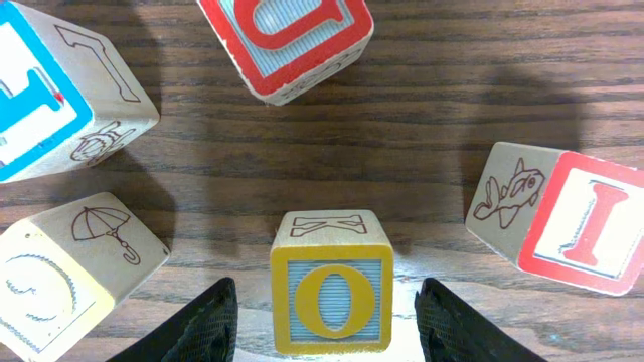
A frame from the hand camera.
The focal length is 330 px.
What is the lateral distance, with direction, from the gripper tips to the umbrella cube at [70, 266], in inches?
left 2.4 inches
In the eye-in-hand camera, how far vertically is the umbrella cube at [70, 266] from the gripper's approach line, in inches?
up 0.8 inches
